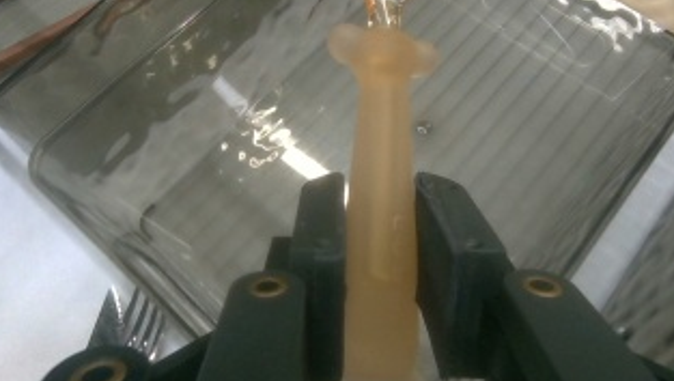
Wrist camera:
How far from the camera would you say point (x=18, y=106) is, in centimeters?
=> 17.2 cm
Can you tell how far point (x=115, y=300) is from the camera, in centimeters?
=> 21.5 cm
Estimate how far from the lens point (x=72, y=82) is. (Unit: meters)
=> 0.183 m
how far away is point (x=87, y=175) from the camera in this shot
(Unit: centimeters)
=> 17.6 cm
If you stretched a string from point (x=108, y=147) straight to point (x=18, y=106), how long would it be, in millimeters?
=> 35 mm
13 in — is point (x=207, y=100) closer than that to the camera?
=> yes
